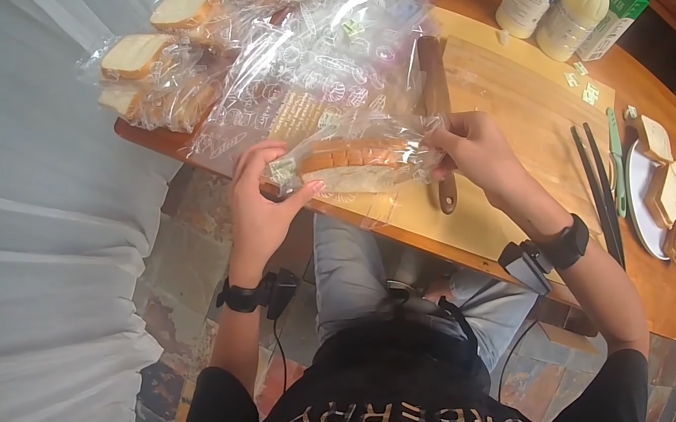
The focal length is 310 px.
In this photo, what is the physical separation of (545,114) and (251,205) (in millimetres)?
429

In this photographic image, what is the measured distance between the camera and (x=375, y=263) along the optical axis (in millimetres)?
633

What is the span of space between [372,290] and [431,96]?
36.8 cm

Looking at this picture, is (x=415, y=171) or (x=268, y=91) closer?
(x=415, y=171)

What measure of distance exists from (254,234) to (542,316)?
0.935 meters

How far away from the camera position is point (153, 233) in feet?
3.821

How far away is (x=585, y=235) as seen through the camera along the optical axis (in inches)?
9.03

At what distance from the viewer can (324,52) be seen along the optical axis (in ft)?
1.375

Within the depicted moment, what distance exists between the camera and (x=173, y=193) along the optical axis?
1.197 metres

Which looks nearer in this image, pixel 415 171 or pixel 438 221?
pixel 415 171

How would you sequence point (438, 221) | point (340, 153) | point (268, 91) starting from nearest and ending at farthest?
1. point (340, 153)
2. point (438, 221)
3. point (268, 91)

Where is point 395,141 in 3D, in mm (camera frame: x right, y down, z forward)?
(58, -72, 312)

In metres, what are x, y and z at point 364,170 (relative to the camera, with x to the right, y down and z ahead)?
(0.028, -0.042, 0.326)

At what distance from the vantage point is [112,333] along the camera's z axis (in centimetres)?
101.5

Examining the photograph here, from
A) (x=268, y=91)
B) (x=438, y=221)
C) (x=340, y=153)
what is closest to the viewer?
(x=340, y=153)

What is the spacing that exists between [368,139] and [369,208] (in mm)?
101

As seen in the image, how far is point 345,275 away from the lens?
56.9 centimetres

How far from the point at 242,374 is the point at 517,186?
42.0 cm

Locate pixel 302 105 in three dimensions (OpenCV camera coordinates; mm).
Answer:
(-50, -145, 411)

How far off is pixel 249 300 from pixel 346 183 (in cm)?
18.4

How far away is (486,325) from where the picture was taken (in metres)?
0.545

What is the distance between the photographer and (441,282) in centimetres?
97.0
